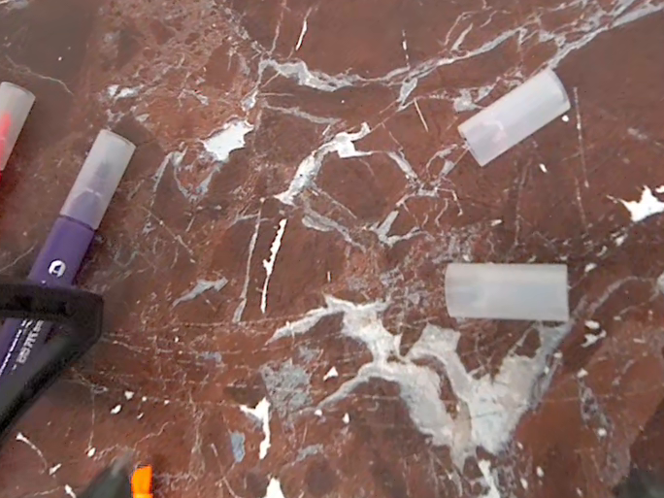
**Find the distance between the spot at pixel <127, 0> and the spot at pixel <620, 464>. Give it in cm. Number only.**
27.6

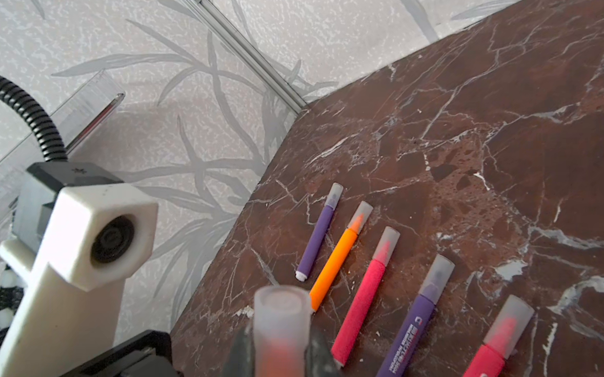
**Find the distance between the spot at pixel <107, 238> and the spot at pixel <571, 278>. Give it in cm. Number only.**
28.0

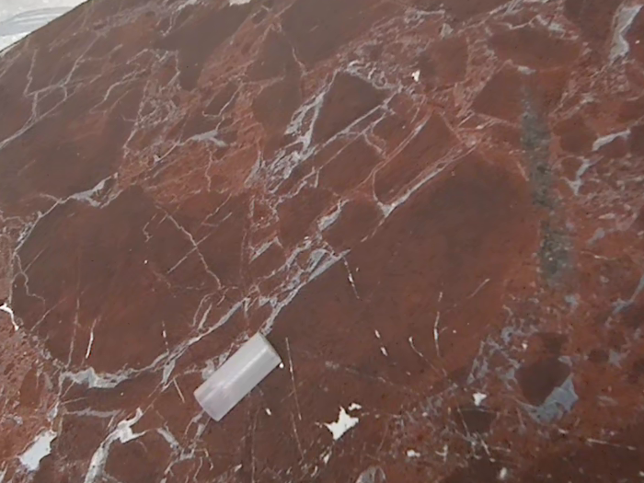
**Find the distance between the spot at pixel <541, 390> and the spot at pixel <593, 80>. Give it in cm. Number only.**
13.0

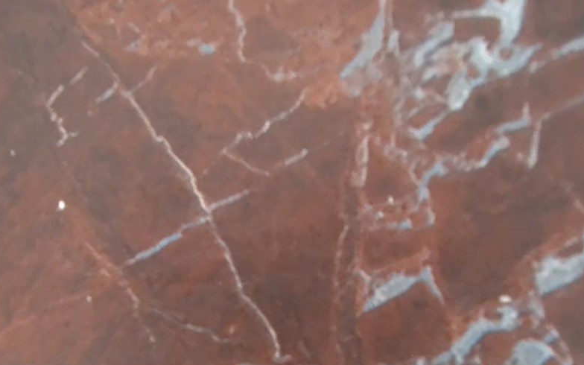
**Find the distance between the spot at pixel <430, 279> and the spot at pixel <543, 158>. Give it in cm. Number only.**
3.5

